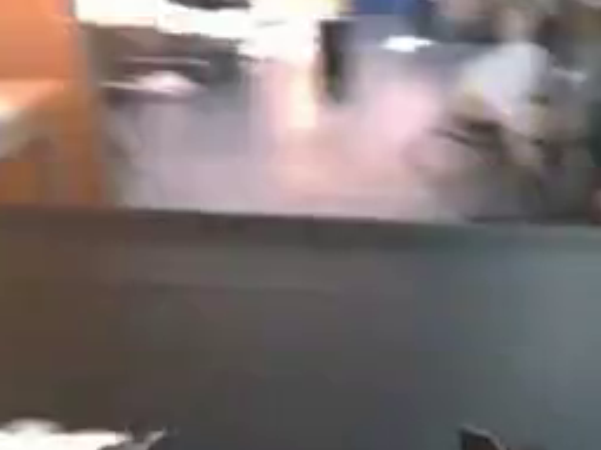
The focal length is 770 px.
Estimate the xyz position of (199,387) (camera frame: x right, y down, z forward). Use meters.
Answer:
(-0.053, 0.084, 0.394)

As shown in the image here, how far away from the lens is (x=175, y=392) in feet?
1.280

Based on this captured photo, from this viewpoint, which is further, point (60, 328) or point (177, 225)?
point (177, 225)

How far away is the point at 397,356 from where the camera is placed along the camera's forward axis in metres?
0.414

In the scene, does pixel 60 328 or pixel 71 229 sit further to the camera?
pixel 71 229

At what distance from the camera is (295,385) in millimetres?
393

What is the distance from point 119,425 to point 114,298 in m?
0.140

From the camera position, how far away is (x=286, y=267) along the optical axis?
522 mm

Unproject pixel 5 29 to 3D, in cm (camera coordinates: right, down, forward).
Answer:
(-55.7, -36.7, 145.2)

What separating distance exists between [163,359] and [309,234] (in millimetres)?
186

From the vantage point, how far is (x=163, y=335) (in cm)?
44.4

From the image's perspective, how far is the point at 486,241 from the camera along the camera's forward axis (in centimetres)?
54.4

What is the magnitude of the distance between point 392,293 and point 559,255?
0.126 meters

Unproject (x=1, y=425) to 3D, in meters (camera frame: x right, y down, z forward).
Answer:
(-0.148, 0.099, 0.369)

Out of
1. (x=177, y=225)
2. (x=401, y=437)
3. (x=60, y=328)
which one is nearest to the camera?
(x=401, y=437)

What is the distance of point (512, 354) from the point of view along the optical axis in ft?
1.349

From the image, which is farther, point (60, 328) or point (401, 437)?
point (60, 328)

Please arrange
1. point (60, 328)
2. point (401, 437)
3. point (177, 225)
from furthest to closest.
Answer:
point (177, 225) → point (60, 328) → point (401, 437)

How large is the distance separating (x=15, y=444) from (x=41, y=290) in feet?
0.552

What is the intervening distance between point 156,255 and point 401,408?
0.797 feet

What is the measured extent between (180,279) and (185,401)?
142mm

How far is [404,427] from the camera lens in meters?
0.357

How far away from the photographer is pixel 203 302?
0.480 m
